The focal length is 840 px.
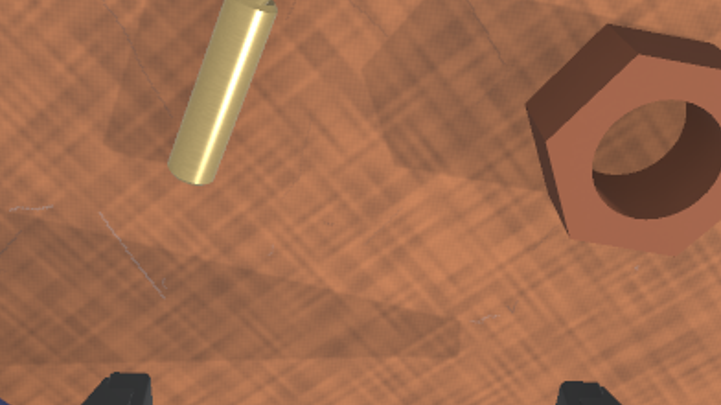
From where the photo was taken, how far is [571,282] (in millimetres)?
165

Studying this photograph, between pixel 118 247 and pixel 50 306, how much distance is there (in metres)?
0.02

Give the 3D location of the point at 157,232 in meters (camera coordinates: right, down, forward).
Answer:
(-0.038, 0.006, 0.158)

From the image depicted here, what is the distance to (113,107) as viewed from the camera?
0.15 m

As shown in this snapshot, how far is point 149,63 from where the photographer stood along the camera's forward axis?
14.3cm

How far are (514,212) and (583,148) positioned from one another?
27mm

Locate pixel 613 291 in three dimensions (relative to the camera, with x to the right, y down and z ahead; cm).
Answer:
(5.0, 1.8, 16.7)

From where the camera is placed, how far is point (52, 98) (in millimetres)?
145

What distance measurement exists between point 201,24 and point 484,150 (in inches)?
2.13

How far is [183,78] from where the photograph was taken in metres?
0.14

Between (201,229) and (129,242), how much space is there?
0.046ft

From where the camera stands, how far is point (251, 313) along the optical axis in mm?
167

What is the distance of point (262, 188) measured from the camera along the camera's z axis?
0.506 ft

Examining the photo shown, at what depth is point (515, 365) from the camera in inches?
6.87
